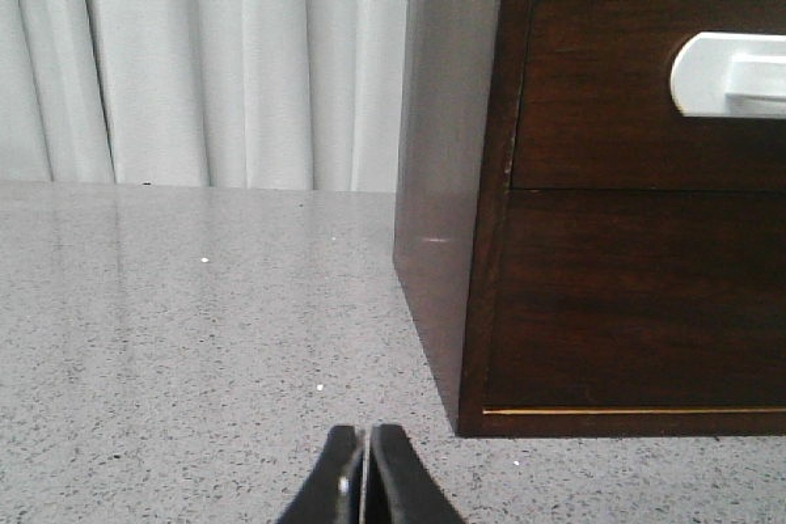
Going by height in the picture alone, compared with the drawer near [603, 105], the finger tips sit lower.
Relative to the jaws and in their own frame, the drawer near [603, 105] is 3.7 inches right, 2.0 inches up and 6.3 inches forward.
